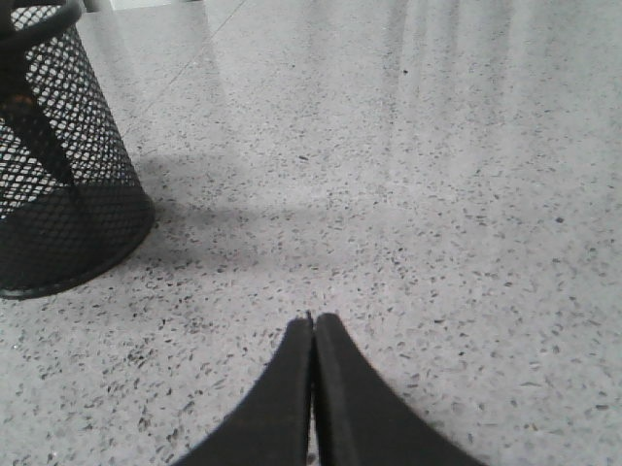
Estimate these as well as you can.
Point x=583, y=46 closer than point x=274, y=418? No
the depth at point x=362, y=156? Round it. 0.25 m
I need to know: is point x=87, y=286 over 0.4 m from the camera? No
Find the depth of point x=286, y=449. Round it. 0.06 m
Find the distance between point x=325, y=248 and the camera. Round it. 0.20 m
